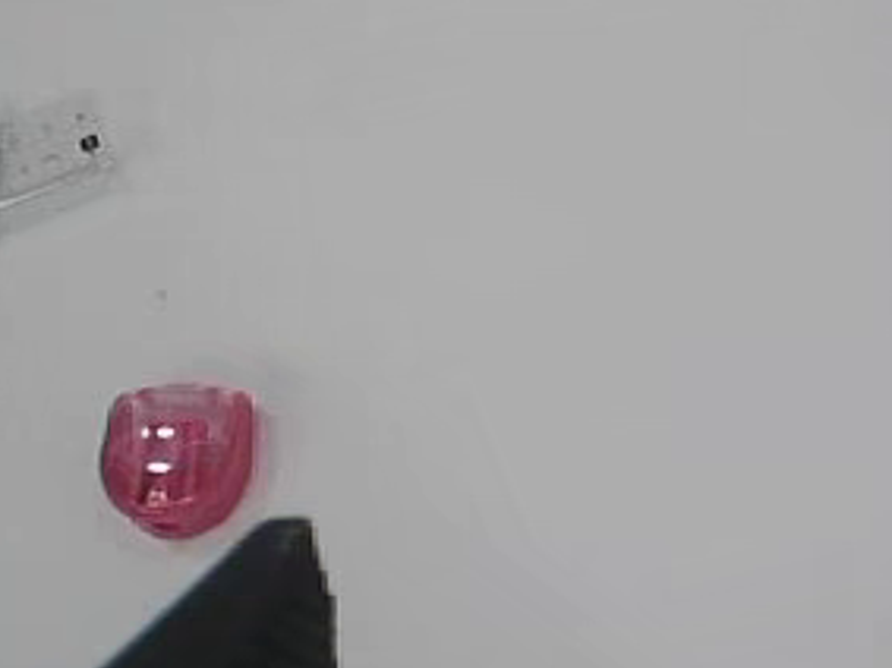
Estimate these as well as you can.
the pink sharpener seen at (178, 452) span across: 38 mm.
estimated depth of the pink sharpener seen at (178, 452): 413 mm.
